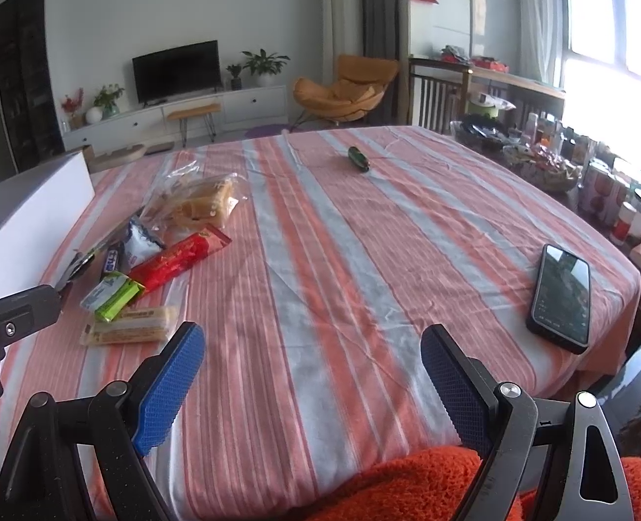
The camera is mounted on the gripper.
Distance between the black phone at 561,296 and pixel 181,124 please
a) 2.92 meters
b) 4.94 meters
a)
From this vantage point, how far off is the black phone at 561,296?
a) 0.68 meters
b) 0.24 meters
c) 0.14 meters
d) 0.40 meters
b)
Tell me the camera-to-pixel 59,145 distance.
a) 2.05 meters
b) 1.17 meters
a)
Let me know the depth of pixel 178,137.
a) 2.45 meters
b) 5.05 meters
a)
